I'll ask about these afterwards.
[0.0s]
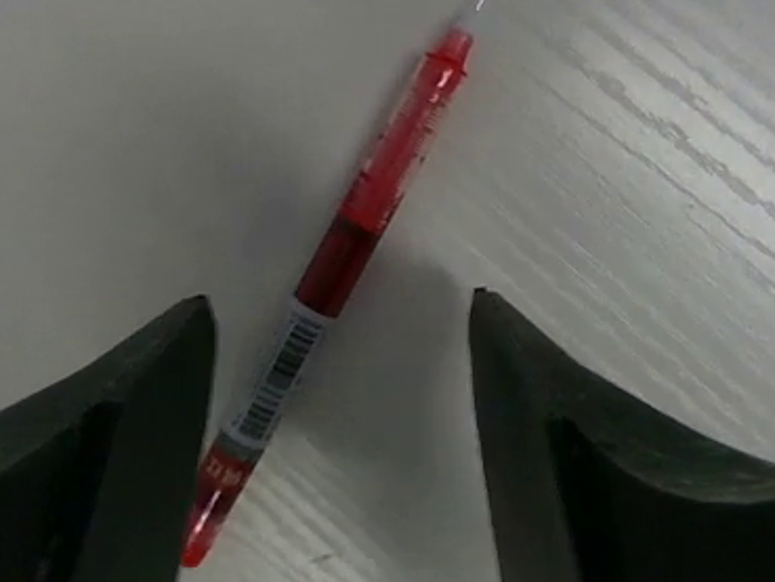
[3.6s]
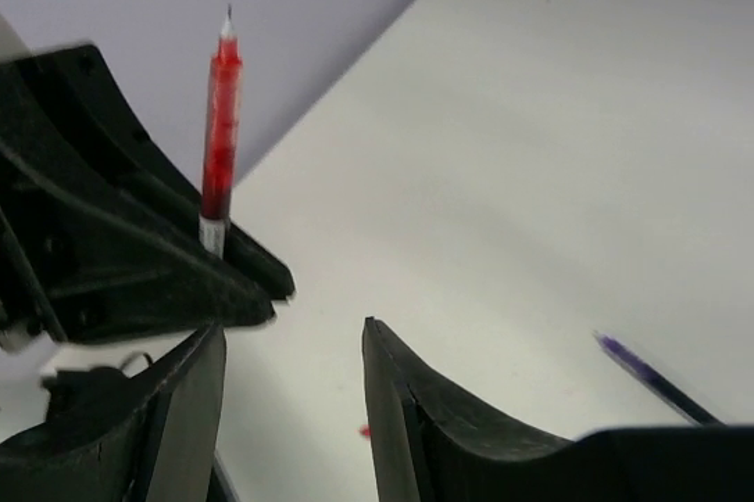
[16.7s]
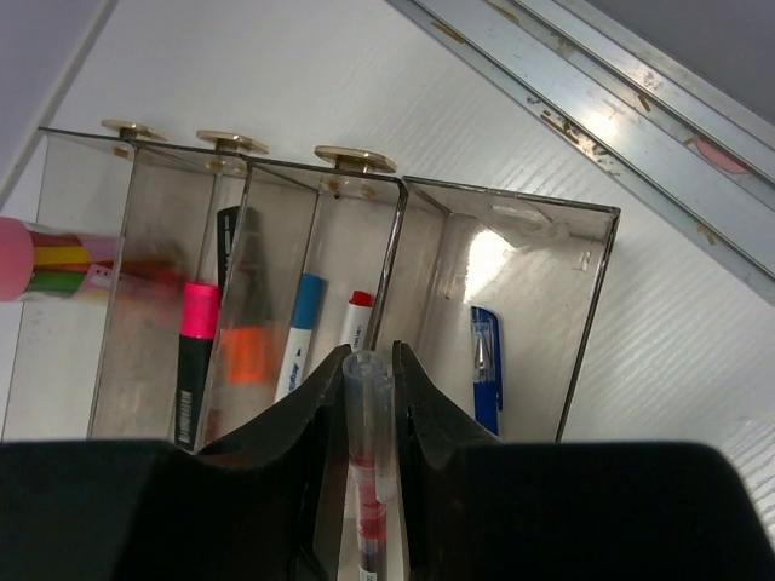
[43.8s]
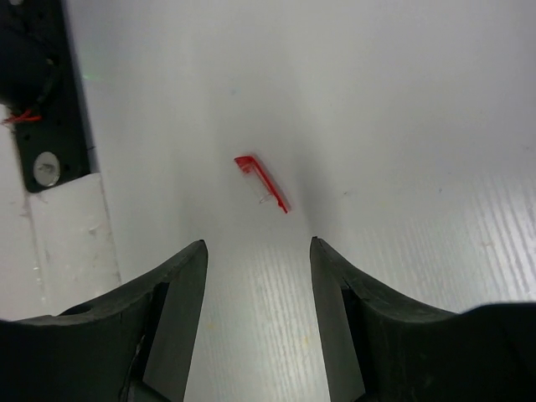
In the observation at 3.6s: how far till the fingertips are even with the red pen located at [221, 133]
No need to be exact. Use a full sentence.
Counting only the direction the gripper points, the red pen located at [221, 133] is ahead of the jaw tips by 5 centimetres.

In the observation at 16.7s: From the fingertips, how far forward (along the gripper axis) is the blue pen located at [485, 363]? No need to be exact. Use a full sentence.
Only counting the approach direction, the blue pen located at [485, 363] is forward of the fingertip plane by 4 centimetres.

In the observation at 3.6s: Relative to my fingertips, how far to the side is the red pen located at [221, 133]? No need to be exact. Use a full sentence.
Lining my fingers up with the red pen located at [221, 133] takes a sideways move of 2 centimetres to the left.

